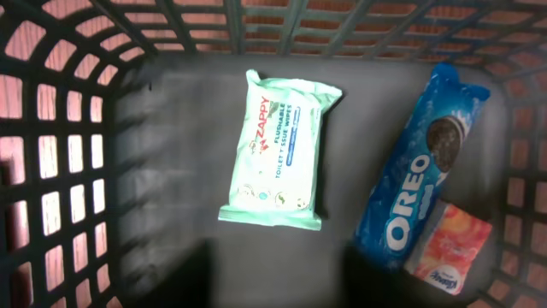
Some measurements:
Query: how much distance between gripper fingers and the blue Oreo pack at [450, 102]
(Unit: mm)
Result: about 221 millimeters
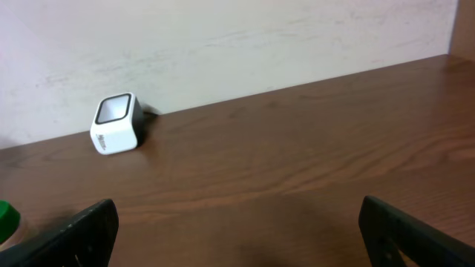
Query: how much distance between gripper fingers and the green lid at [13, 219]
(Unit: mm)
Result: about 322 millimeters
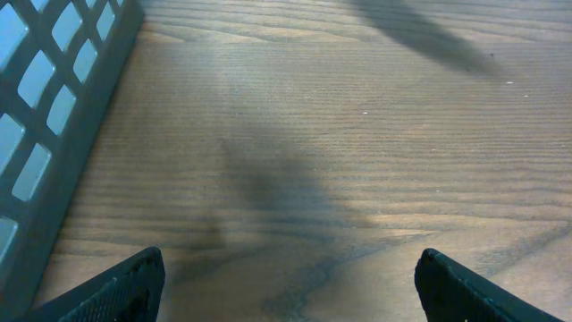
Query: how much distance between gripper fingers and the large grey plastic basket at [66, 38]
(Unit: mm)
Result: about 156 millimeters
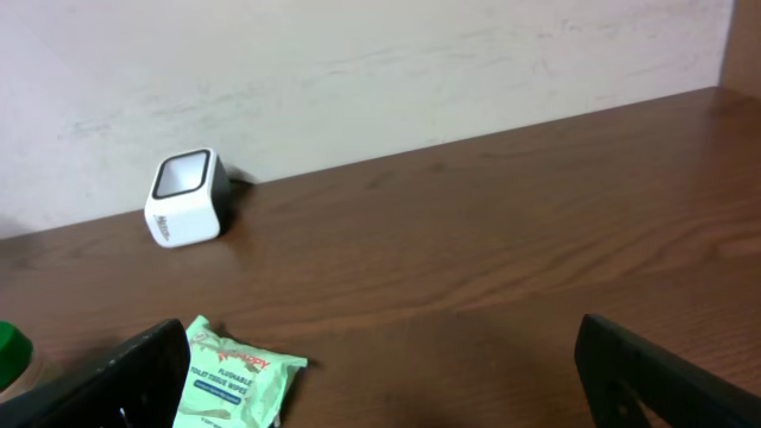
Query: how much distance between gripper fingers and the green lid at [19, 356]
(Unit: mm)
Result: about 320 millimeters
